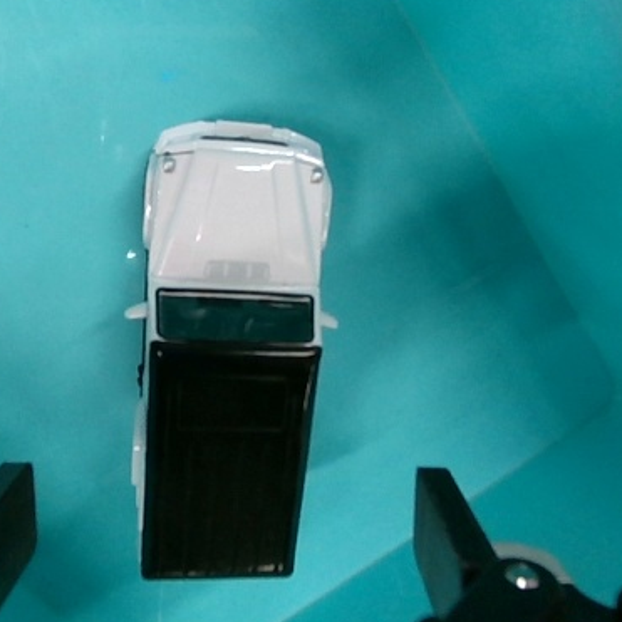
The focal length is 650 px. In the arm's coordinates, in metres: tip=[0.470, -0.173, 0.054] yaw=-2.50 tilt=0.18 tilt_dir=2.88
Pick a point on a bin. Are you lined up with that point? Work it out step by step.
Bin: at (565, 285)
Where the gripper would land: (229, 467)
Gap right in the image ≈ 0.119 m
Gap up in the image ≈ 0.029 m
Image right, in the arm's axes = (cos(yaw), sin(yaw)) = (cos(-2.50), sin(-2.50)) = (-0.801, -0.598)
Image up, in the arm's axes = (-sin(yaw), cos(yaw)) = (0.598, -0.801)
Move = gap right × image right + gap up × image up = 0.119 × (-0.801, -0.598) + 0.029 × (0.598, -0.801) = (-0.078, -0.094) m
New position = tip + move = (0.470, -0.173) + (-0.078, -0.094) = (0.392, -0.267) m
Distance to move = √((-0.078)² + (-0.094)²) = 0.122 m
Lined up (within 0.02 m)? 0.122 ≥ 0.02, so no
